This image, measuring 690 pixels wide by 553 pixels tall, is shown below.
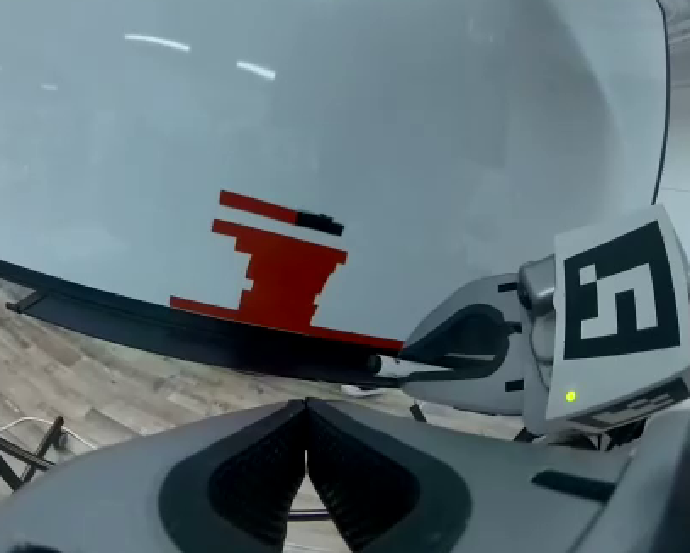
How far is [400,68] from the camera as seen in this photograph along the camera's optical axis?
16.0cm

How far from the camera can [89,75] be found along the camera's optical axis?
0.094 m

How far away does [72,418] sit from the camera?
455mm

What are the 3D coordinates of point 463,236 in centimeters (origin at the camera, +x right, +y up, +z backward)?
(10.9, 3.6, -23.0)

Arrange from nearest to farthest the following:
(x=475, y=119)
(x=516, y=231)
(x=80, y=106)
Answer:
(x=80, y=106), (x=475, y=119), (x=516, y=231)

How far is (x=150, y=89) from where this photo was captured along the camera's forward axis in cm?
11.6

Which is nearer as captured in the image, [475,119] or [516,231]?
[475,119]

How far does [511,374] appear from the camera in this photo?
5.88 inches

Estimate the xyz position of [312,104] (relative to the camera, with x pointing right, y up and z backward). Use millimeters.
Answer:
(-18, 117, -154)

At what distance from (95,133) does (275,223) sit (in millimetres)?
151

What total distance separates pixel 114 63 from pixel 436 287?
0.319 metres

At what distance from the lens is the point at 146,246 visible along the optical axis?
155 millimetres

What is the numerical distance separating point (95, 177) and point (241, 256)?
5.05 inches

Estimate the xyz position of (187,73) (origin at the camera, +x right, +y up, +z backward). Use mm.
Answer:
(-97, 136, -121)

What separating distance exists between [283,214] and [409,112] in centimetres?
12.2

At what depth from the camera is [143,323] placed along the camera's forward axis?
16.6cm

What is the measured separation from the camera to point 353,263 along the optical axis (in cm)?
20.9

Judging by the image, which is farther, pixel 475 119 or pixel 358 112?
pixel 475 119

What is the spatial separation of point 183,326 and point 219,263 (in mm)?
64

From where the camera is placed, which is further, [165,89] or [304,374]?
[304,374]

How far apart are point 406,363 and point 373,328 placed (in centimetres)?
4.6

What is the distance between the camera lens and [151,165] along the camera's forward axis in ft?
0.446

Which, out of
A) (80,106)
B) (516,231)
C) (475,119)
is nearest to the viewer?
(80,106)
